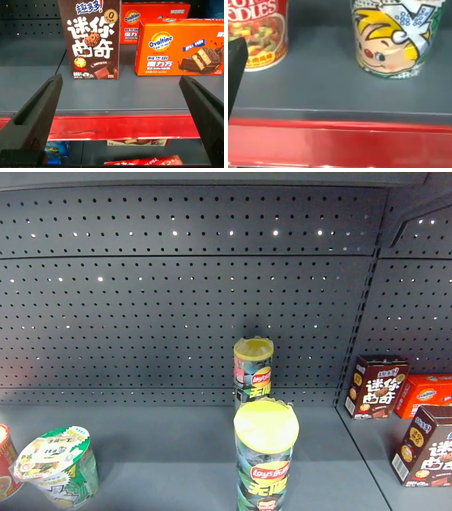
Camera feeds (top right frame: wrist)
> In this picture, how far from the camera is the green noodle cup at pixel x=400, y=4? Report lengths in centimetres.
21.2 centimetres.
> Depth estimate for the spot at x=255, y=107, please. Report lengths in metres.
0.242 metres.
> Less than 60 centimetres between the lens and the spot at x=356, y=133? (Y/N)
Y.
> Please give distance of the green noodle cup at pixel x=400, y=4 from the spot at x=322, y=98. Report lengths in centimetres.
9.7 centimetres.
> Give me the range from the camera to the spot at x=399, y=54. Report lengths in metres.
0.249 metres.
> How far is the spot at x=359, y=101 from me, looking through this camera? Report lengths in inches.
9.7 inches.
